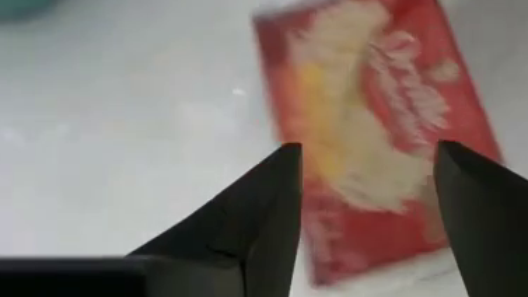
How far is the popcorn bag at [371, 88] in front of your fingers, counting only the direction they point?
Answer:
That'd be 0.098 meters.
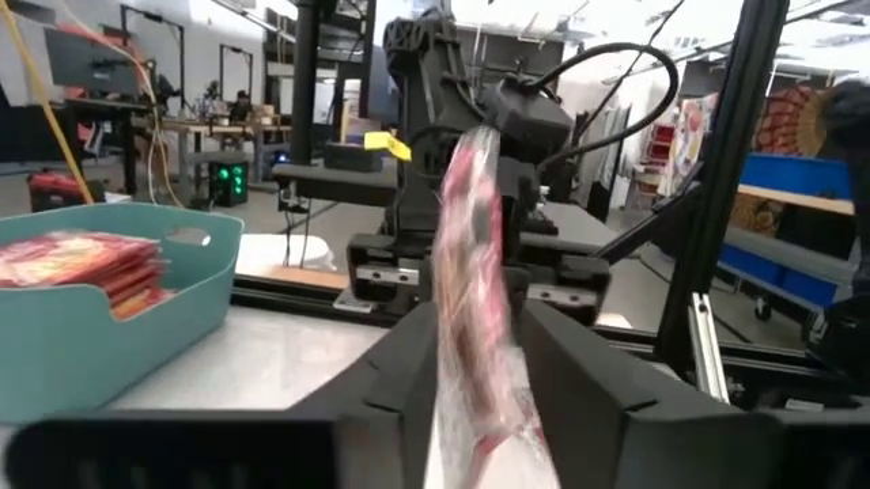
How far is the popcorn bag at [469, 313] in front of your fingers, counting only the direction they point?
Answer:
That'd be 0.014 meters.
